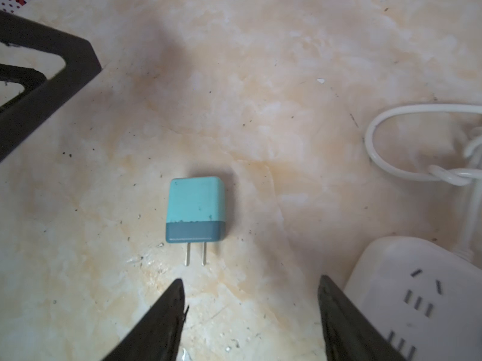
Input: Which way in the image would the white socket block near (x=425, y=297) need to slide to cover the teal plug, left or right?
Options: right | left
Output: left
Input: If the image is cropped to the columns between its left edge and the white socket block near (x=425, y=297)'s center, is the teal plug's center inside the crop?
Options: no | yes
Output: yes
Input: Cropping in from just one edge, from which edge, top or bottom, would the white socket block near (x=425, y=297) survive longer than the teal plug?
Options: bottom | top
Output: top
